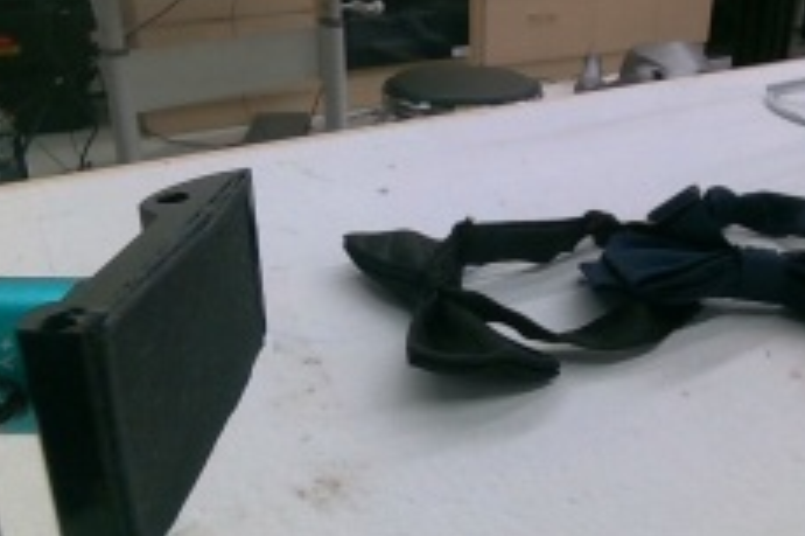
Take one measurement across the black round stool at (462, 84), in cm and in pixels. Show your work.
Actual span ≈ 28.9 cm
Opposite edges: (386, 94), (525, 77)
Span in pixels = √((525 - 386)² + (94 - 77)²) = 140 px
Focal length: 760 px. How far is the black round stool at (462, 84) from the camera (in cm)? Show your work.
Depth = focal length · actual span / span in pixels = 760 · 28.9 / 140 = 156.9 cm
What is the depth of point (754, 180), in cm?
38.9
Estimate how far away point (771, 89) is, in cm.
54.6
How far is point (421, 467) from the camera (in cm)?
19.2
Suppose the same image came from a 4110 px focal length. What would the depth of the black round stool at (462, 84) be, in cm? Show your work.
Depth = focal length · actual span / span in pixels = 4110 · 28.9 / 140 = 848.4 cm
